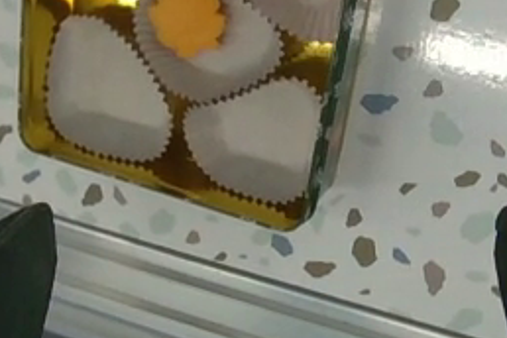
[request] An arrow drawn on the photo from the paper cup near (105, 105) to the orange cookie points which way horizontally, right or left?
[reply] Right
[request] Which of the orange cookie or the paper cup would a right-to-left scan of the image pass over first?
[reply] The orange cookie
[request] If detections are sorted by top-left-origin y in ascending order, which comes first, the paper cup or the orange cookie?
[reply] The orange cookie
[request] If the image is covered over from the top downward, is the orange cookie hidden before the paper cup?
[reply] Yes
